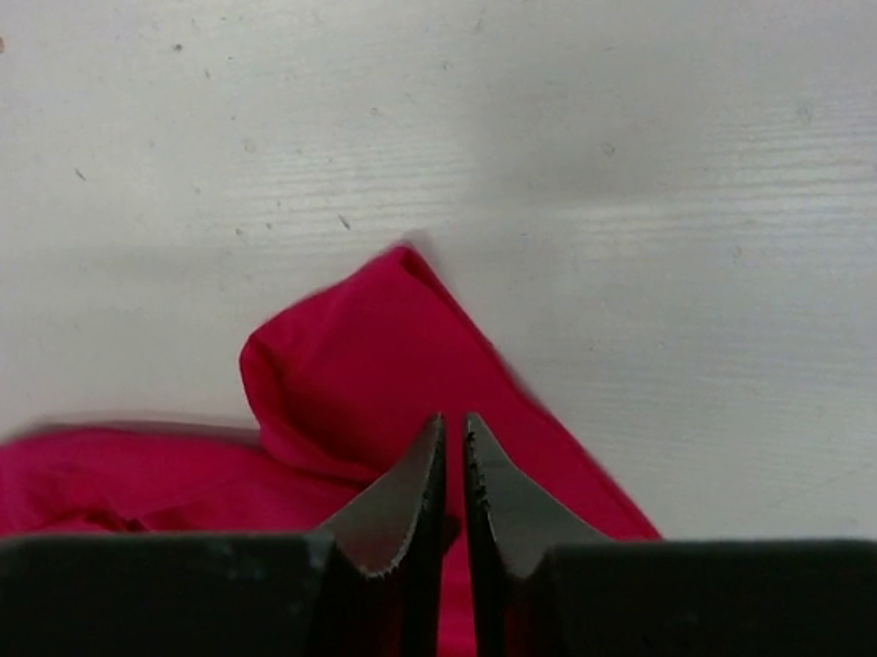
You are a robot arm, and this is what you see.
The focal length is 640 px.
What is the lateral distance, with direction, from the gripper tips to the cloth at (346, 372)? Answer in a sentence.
The off-center distance of the cloth from the gripper centerline is 44 mm to the left.
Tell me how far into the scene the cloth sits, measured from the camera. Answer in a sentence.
The distance from the camera to the cloth is 249 mm.
